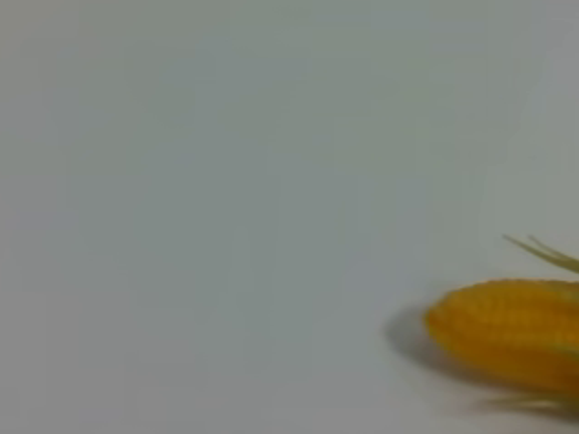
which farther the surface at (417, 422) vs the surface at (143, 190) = surface at (143, 190)
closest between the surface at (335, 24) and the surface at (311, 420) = surface at (311, 420)
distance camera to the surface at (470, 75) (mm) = 521
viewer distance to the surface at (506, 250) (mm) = 462
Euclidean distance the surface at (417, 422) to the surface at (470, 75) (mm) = 181
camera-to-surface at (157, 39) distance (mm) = 536
